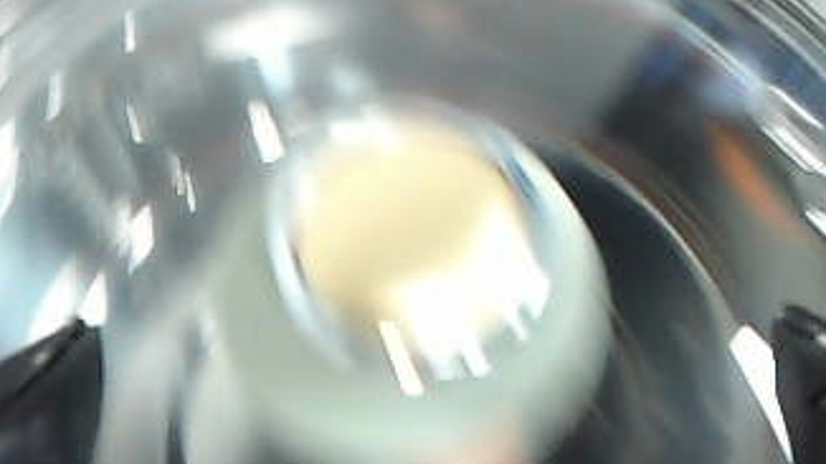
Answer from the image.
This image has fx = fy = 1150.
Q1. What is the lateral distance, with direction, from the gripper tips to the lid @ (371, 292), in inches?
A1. It's 0.4 inches to the left.

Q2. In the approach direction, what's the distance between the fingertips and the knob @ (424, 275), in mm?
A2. I'd say 48 millimetres.

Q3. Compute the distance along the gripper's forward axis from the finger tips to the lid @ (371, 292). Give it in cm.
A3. Approx. 4.6 centimetres.

